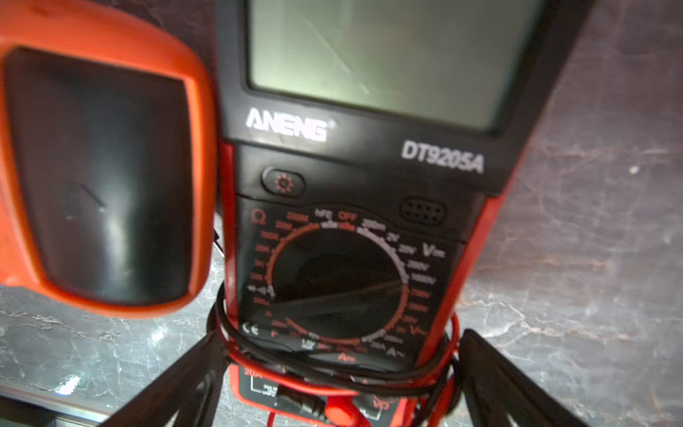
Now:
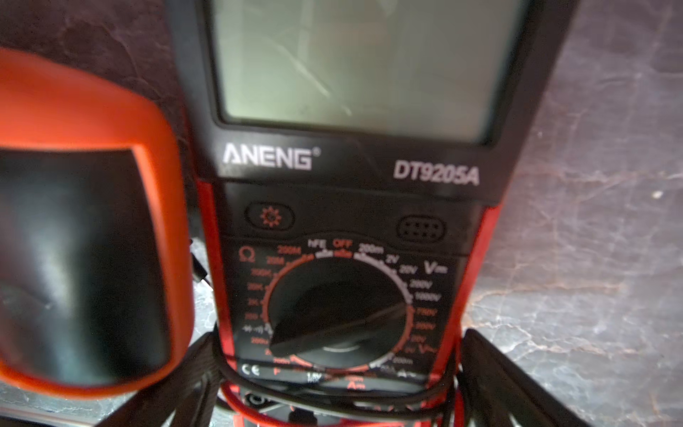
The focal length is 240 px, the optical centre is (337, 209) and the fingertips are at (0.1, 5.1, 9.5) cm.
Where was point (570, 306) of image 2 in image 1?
[560, 284]
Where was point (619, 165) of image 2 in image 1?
[595, 140]
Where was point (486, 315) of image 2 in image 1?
[479, 292]
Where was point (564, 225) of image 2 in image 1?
[549, 198]
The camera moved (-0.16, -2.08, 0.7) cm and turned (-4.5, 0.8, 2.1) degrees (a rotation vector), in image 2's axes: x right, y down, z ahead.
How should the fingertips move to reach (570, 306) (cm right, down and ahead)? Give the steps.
In image 1: (560, 284)
Lens distortion: small
With the camera's turn undone = (560, 284) rotated by (4.5, -0.8, -2.1) degrees = (552, 255)
Disparity in y = 255 − 306 = -51 px
Pixels from centre = 255 − 209 = 46 px
Depth = (focal length × move down − pixels from centre × move ahead) ÷ disparity = (240 × (-2.08) − 46 × 0.7) ÷ (-51) = (-499.2 − 32.2) ÷ (-51) = -531.4 ÷ (-51) = 10.4 cm
Right of the camera ≈ 10.1 cm
Down from the camera ≈ 3.9 cm
Offset = (right, down, depth) − fingertips = (10.1, 3.9, 10.4) − (0.1, 5.1, 9.5) = (10.0, -1.2, 0.9) cm
Would the fingertips close on that exact spot? no
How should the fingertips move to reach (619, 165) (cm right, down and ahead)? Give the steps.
In image 1: (595, 140)
Lens distortion: small
With the camera's turn undone = (595, 140) rotated by (4.5, -0.8, -2.1) degrees = (592, 111)
Disparity in y = 111 − 165 = -54 px
Pixels from centre = 111 − 209 = -98 px
Depth = (focal length × move down − pixels from centre × move ahead) ÷ disparity = (240 × (-2.08) − (-98) × 0.7) ÷ (-54) = (-499.2 − (-68.6)) ÷ (-54) = -430.6 ÷ (-54) = 8.0 cm
Right of the camera ≈ 9.4 cm
Down from the camera ≈ -1.3 cm
Offset = (right, down, depth) − fingertips = (9.4, -1.3, 8.0) − (0.1, 5.1, 9.5) = (9.3, -6.4, -1.5) cm
Would the fingertips close on that exact spot? no
